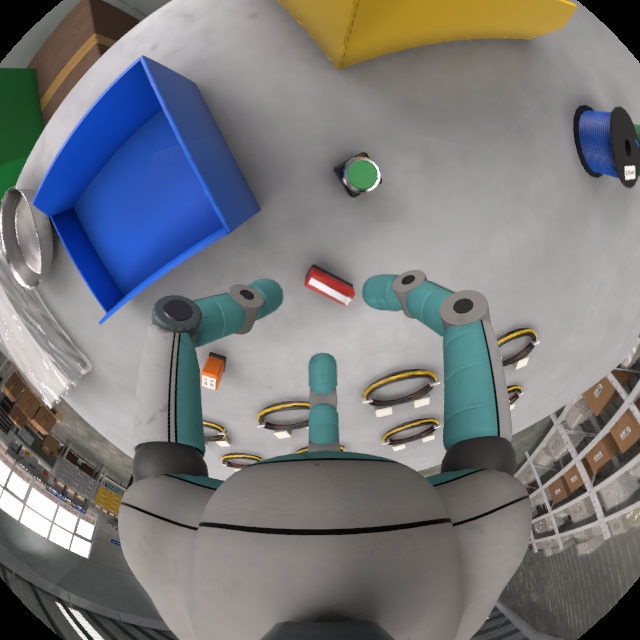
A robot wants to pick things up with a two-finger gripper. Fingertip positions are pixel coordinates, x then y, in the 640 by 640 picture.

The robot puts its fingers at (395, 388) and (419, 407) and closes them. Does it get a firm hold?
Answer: Yes

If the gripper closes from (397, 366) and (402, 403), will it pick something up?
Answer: Yes

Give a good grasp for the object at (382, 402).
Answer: [[401, 367], [412, 405]]

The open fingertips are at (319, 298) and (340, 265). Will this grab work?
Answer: Yes

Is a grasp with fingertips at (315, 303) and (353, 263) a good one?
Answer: Yes

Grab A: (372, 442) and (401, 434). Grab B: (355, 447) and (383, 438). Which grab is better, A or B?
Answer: A

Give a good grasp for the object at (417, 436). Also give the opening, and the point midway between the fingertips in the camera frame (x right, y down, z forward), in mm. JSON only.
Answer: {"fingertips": [[390, 448], [404, 433]], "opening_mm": 57, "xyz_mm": [141, 221, 399]}

